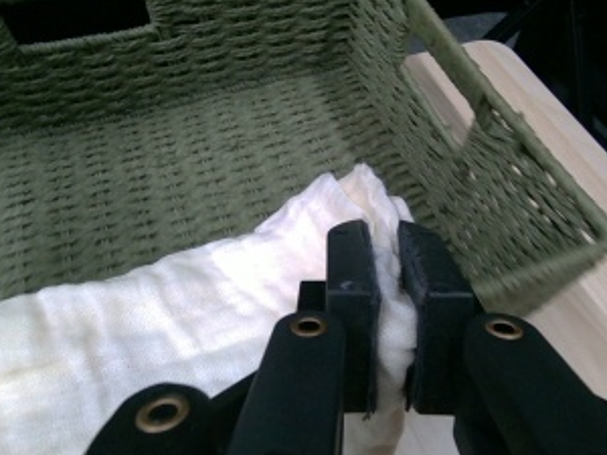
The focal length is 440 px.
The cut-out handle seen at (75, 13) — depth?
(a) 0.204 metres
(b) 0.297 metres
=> b
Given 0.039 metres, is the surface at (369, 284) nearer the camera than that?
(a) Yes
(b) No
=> b
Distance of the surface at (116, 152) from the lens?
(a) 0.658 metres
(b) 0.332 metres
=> b
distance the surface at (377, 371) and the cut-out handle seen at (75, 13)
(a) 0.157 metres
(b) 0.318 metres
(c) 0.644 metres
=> b
